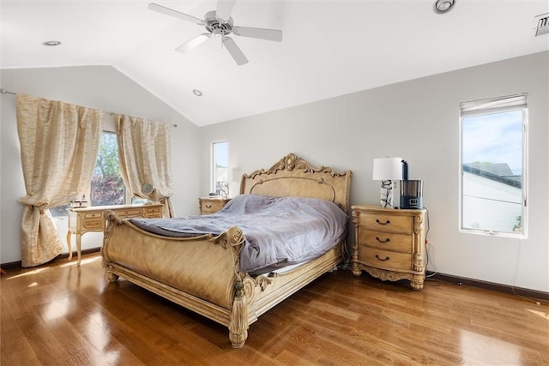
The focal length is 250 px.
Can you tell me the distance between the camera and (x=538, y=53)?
8.16 ft

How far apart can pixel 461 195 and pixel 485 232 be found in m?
0.46

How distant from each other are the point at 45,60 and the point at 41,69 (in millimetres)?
239

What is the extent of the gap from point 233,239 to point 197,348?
785 millimetres

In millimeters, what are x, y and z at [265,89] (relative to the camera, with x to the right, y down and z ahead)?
(-144, -1496, 3973)

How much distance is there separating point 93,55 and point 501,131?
5469 millimetres

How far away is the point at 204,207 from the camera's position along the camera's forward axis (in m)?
4.71

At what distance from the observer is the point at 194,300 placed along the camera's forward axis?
200 centimetres

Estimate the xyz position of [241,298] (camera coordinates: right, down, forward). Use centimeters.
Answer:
(-23, 80, 171)

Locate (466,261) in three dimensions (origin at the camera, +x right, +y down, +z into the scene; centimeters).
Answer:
(217, 88, 281)

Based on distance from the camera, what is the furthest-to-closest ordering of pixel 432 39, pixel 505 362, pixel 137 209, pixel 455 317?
pixel 137 209, pixel 432 39, pixel 455 317, pixel 505 362

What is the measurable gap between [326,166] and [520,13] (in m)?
2.46

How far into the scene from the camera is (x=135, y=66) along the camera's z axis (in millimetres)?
4242

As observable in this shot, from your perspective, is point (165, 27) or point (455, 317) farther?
point (165, 27)

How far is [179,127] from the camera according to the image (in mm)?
5320

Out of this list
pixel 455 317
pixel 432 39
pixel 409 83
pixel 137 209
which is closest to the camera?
pixel 455 317

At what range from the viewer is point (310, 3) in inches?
98.0

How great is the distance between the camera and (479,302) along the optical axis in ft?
7.86

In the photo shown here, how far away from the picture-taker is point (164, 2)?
2.75m

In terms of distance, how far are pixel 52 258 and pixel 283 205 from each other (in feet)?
11.2

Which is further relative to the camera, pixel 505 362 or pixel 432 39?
pixel 432 39

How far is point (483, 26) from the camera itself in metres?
2.34

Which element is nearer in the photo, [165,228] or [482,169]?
[165,228]
